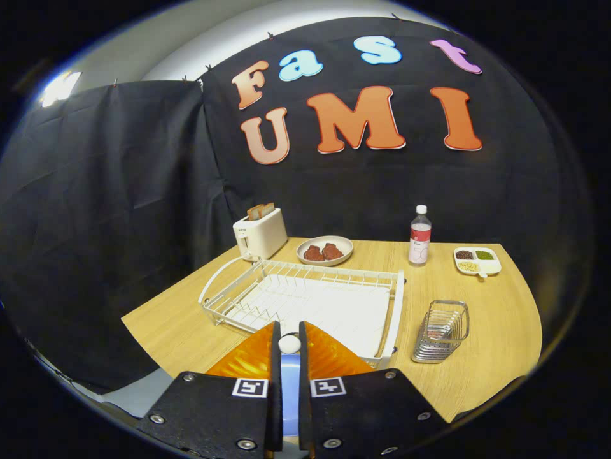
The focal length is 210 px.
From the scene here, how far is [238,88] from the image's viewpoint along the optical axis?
2.681ft

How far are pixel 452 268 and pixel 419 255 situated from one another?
0.387 feet

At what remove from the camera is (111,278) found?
65.0 centimetres

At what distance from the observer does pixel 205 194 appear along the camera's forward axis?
107.2 cm

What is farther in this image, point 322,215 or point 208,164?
point 208,164

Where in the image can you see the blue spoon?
(289, 382)

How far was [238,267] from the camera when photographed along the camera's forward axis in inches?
27.54

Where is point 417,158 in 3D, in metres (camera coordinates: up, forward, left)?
(0.289, 0.626, -0.400)

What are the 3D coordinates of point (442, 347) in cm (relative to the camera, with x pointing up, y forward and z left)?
(-18.3, 19.8, -20.0)

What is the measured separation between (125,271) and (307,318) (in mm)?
939

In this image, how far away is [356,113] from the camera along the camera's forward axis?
0.653 meters

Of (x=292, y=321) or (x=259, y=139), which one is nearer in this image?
(x=292, y=321)

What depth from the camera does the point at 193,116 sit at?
93.4 centimetres

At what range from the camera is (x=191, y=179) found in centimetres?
99.9

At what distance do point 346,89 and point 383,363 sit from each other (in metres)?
0.913

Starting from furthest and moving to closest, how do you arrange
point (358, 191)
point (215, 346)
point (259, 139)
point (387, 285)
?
point (259, 139) → point (358, 191) → point (387, 285) → point (215, 346)

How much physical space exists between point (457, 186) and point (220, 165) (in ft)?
3.922

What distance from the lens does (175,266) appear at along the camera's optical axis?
0.950m
